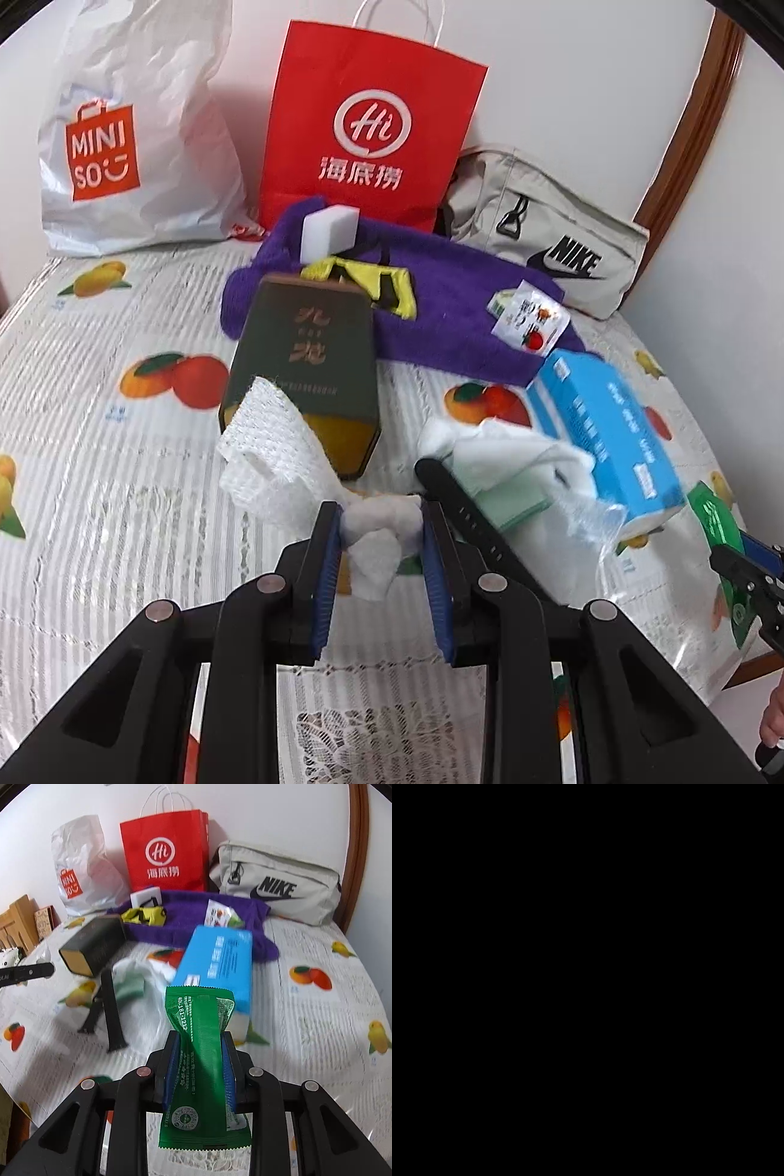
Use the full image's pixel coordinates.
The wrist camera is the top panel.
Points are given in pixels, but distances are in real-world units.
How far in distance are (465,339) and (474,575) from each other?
23.4 cm

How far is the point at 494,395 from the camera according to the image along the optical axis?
1.027 feet

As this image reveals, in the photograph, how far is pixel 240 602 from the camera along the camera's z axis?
0.07 meters

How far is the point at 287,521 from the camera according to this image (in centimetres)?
11.7

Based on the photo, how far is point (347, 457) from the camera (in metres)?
0.20

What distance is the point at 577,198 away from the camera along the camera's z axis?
0.43 metres

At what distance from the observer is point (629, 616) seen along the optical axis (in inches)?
7.71

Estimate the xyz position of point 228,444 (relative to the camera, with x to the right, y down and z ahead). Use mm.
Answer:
(-57, 18, 120)

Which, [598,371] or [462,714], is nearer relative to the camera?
[462,714]

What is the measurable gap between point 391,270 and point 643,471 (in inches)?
11.03

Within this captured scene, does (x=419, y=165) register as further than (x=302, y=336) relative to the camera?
Yes

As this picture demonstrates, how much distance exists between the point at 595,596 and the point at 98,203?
546 mm

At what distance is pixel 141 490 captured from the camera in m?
0.17

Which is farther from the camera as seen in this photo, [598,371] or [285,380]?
[598,371]

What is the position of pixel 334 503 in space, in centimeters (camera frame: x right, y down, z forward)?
(-1.9, 3.6, 11.7)

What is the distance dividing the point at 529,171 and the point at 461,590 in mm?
502

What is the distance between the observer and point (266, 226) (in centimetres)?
41.2
